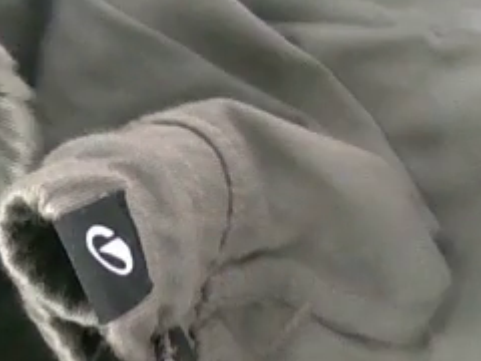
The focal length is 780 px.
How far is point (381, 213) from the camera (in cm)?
19.2
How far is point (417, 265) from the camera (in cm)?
19.5
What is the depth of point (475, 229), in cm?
19.8
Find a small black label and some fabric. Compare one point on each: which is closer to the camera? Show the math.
Small black label: at (97, 231), depth ≈ 13.7 cm
Fabric: at (435, 131), depth ≈ 20.4 cm
Depths: 13.7 < 20.4
Closer: small black label
